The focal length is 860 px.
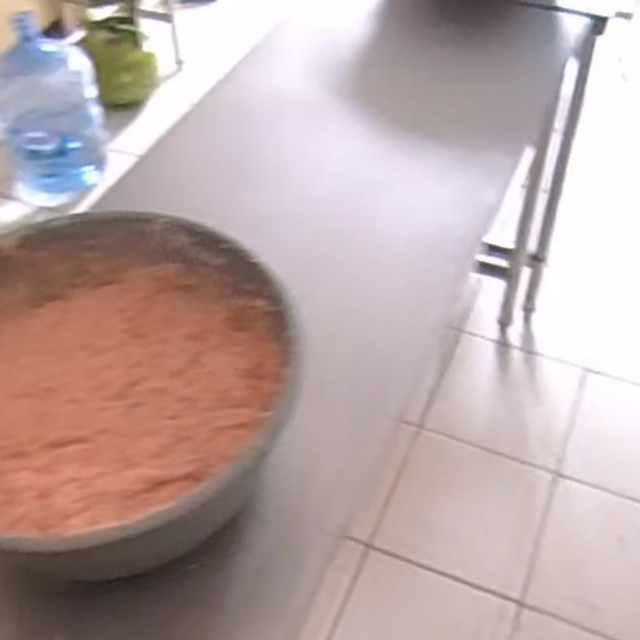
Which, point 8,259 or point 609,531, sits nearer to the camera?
point 8,259

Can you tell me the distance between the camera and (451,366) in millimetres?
1959

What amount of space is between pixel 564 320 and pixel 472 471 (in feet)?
3.245

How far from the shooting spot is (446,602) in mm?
1572

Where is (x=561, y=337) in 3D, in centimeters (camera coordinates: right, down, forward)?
(71.0, 5.2, 252.4)

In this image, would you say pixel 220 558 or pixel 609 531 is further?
pixel 609 531

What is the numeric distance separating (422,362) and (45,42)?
4.131 feet

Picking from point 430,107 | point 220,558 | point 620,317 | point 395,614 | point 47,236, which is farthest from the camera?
point 620,317

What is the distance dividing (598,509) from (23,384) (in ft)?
3.970

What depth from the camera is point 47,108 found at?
230.7 cm

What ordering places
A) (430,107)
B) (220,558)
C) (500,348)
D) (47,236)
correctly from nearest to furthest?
(220,558) → (47,236) → (430,107) → (500,348)

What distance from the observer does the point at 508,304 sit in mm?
1998

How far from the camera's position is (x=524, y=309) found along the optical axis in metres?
1.988

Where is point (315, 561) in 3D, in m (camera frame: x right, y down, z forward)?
(-0.008, 0.459, 1.654)

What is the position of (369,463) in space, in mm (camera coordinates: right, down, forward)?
(100, 291, 1763)

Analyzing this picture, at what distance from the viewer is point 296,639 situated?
1.573 meters

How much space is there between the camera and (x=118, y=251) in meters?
0.910

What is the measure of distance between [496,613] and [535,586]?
0.436ft

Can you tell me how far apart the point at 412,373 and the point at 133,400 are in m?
1.079

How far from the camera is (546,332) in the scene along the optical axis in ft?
8.460

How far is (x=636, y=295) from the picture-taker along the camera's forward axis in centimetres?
243.8

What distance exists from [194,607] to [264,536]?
87 mm

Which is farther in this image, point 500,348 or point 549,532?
point 500,348
